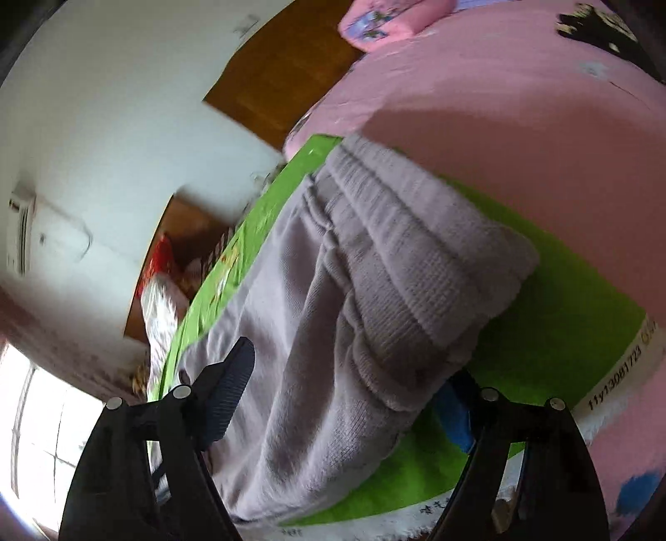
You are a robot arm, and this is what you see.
Looking through the camera, the spot at pixel column 179, row 287 is about 1.36 m away.
Looking through the camera, the spot at pixel column 205, row 346 is about 0.34 m away.
Looking through the camera, the spot at pixel column 411, row 104 is about 0.44 m away.
Looking through the camera, the spot at pixel column 210, row 318 is about 0.47 m away.
